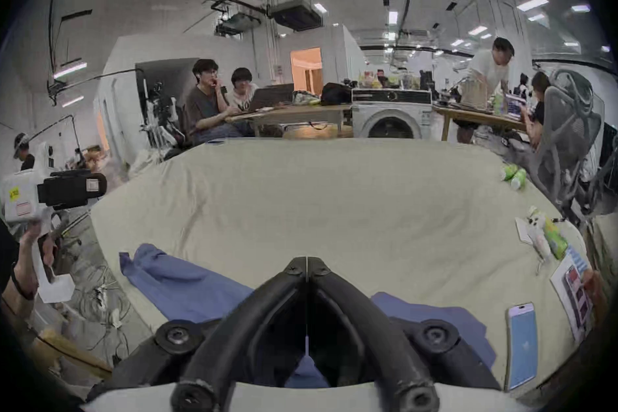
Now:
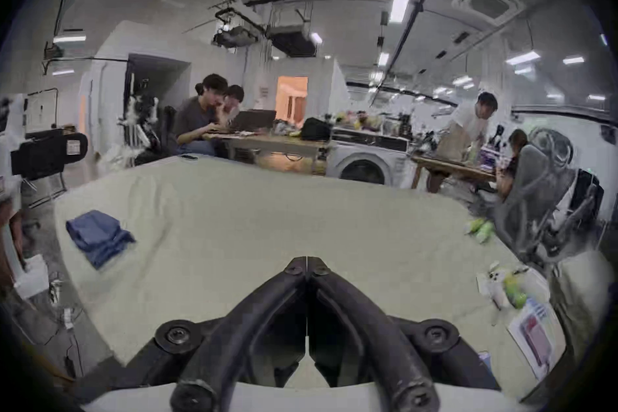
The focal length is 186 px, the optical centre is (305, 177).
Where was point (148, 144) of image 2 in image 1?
[174, 142]
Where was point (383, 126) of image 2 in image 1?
[403, 81]
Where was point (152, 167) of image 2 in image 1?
[180, 157]
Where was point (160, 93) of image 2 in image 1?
[176, 92]
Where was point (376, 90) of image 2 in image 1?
[392, 50]
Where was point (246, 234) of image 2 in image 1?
[277, 200]
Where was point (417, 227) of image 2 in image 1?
[450, 177]
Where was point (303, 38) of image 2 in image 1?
[306, 10]
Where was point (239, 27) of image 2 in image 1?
[238, 14]
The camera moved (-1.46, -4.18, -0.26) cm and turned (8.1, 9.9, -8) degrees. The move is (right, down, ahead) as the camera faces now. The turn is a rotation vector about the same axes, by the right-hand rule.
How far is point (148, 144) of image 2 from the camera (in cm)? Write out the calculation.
Same point in image 1: (174, 142)
Lens distortion: too large to triangulate
Estimated depth ≈ 222.7 cm
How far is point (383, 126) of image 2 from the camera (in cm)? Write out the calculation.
Same point in image 1: (403, 81)
Lens distortion: too large to triangulate
Estimated depth ≈ 132.7 cm
